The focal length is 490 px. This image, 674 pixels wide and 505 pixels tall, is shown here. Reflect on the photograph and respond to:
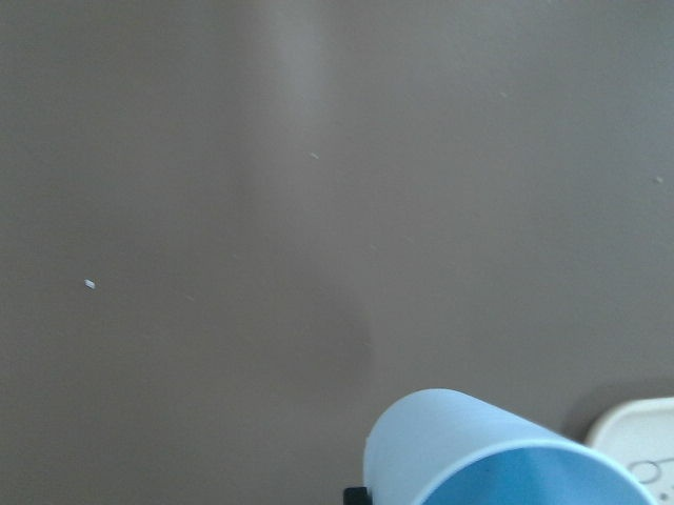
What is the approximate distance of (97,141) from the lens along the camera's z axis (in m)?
0.270

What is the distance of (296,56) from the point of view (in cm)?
28.3

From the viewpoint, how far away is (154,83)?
27.6 cm

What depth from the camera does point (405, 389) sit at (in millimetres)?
265

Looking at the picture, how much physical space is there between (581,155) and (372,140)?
0.403ft

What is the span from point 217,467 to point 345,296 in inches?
4.39

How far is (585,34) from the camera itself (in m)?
0.294

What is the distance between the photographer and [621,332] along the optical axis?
275 mm

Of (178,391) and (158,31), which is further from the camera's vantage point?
(158,31)

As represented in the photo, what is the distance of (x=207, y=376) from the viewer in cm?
25.9

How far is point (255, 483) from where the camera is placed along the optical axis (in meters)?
0.255

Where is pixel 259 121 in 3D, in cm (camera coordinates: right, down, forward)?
(-4.4, -7.6, 27.7)

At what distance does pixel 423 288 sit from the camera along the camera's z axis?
0.890ft

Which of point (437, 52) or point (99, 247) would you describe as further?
point (437, 52)

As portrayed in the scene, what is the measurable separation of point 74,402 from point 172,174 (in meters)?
0.131

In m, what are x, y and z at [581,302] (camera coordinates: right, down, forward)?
(0.137, 0.027, 0.276)

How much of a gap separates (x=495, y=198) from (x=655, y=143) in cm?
10.4

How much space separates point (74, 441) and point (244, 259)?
128mm

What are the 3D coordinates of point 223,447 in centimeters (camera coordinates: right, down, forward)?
(-5.9, 10.1, 25.6)

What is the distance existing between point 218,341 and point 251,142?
0.111 metres

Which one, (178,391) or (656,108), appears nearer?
(178,391)
